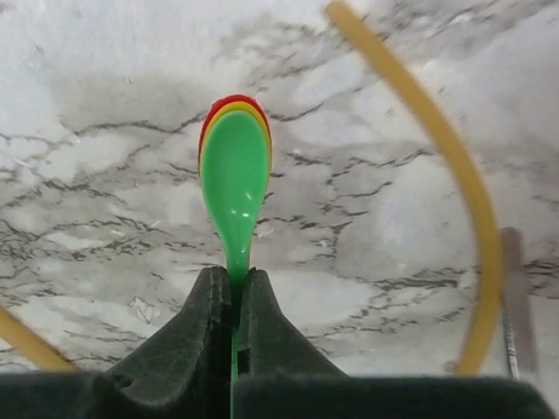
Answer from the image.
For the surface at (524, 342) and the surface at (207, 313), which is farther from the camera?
The surface at (524, 342)

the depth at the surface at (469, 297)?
19.9 cm

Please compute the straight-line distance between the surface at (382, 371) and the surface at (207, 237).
8.7 cm

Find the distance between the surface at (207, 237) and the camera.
19.1 cm

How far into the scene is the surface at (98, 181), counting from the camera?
18.5 cm

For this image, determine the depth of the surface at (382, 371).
20.8 cm

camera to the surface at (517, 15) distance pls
17.3 cm

